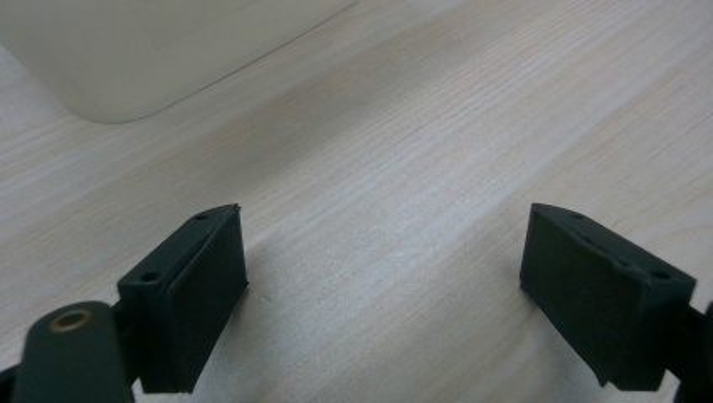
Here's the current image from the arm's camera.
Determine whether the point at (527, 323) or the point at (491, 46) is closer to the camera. the point at (527, 323)
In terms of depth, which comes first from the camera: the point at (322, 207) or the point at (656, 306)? the point at (656, 306)
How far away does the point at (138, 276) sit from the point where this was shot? 2.4 inches
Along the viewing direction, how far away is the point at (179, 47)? 4.7 inches
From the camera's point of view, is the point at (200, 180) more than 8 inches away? no
